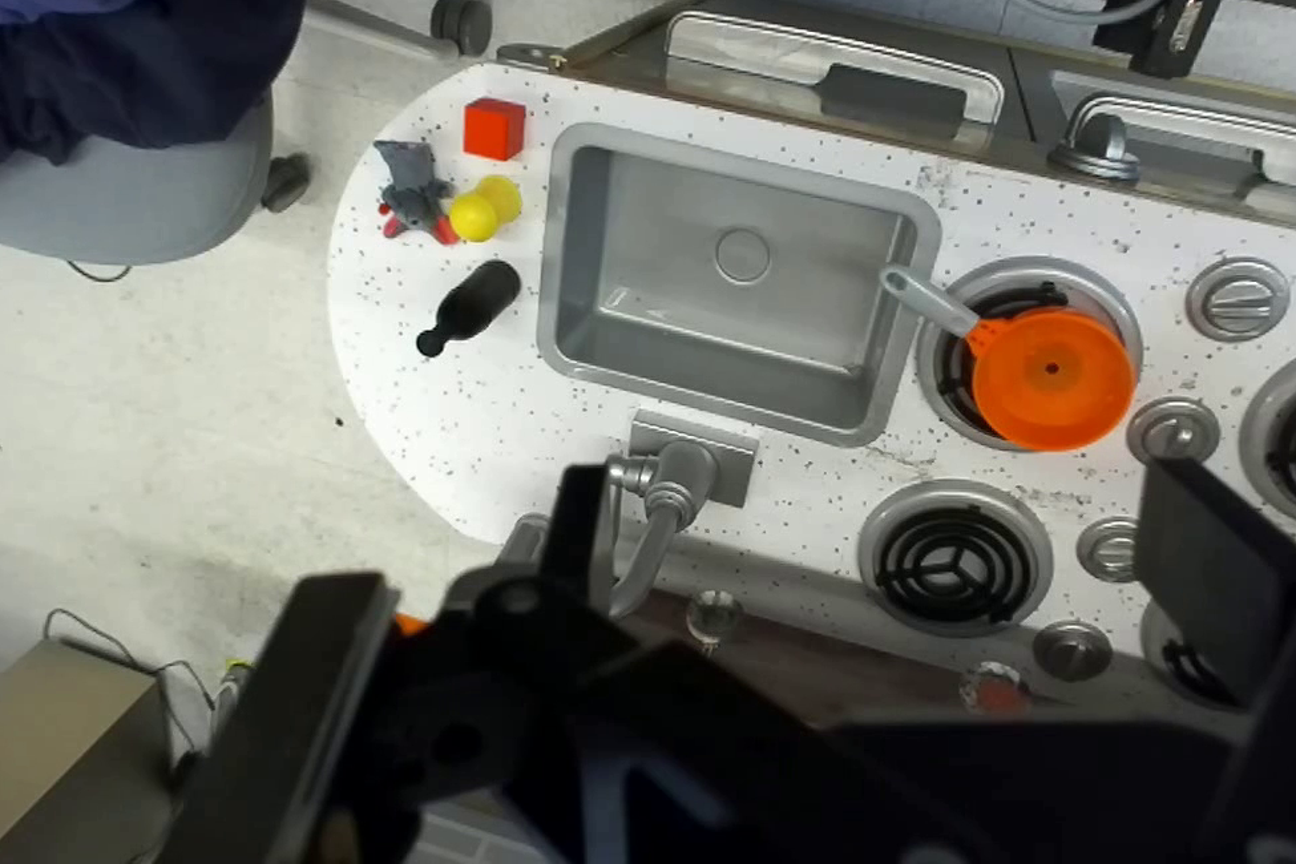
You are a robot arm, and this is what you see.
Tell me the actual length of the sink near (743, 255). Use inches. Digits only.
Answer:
9.8
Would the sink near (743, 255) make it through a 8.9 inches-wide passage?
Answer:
Yep.
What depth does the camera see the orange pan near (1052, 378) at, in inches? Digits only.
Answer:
23.3
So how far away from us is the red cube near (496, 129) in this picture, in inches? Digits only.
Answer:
23.5
